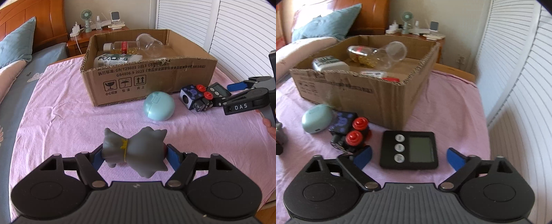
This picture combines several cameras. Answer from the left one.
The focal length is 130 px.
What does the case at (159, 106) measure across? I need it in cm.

5.1 cm

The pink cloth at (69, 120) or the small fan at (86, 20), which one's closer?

The pink cloth

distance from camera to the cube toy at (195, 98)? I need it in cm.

20.3 cm

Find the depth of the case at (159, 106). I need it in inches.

7.8 in

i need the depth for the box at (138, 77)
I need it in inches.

7.8 in

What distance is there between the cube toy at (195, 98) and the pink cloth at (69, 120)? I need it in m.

0.222 m

